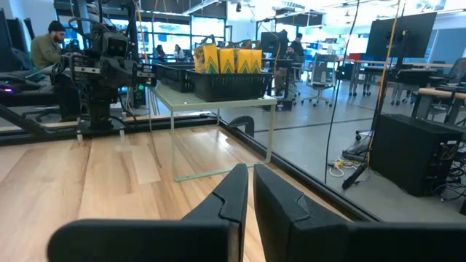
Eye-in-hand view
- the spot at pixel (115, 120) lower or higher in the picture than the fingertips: Higher.
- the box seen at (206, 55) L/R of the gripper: Left.
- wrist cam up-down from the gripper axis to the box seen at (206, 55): 3.6 cm up.
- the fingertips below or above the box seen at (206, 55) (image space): Below.
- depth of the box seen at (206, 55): 43.9 cm.
